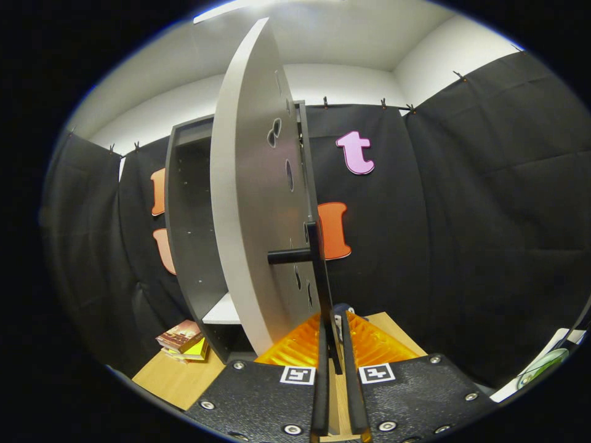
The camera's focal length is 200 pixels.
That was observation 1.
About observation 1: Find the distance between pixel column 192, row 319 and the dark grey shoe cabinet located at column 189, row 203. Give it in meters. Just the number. 0.823
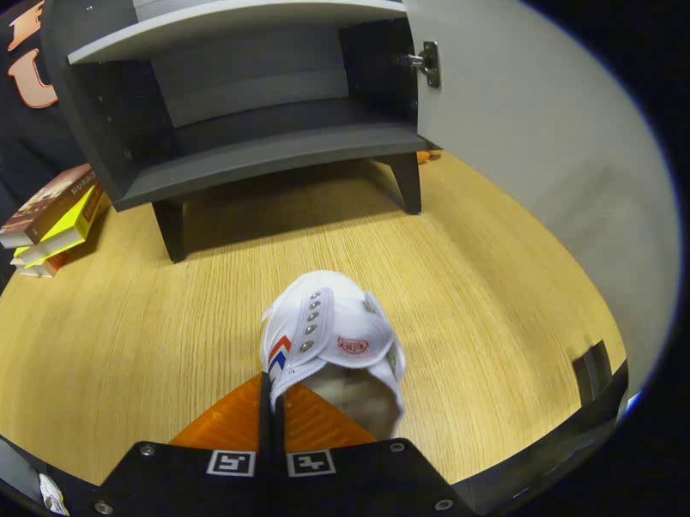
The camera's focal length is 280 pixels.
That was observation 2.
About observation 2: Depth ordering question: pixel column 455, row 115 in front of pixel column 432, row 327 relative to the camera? Yes.
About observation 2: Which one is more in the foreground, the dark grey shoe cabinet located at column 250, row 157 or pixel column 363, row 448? pixel column 363, row 448
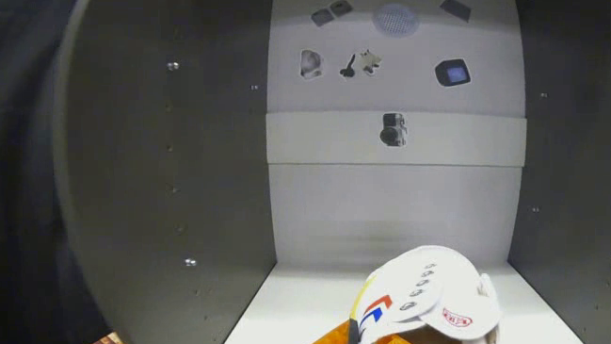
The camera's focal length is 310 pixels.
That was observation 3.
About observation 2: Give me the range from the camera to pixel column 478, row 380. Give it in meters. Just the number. 0.226
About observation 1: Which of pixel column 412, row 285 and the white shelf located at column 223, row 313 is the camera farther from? pixel column 412, row 285
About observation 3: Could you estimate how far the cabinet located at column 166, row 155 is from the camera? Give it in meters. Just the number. 0.210
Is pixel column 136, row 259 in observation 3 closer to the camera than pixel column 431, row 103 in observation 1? Yes.
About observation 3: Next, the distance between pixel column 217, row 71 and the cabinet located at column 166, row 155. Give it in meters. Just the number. 0.118
